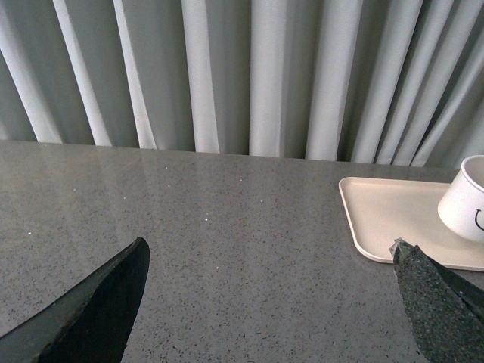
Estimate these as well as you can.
Prompt: Would the hand remain short of the mug near (465, 200) following a 10 cm forward move along its axis? (Y/N)
Response: Y

Prompt: Is it a move to the right to line the TCP up with the mug near (465, 200)? (Y/N)
Response: Y

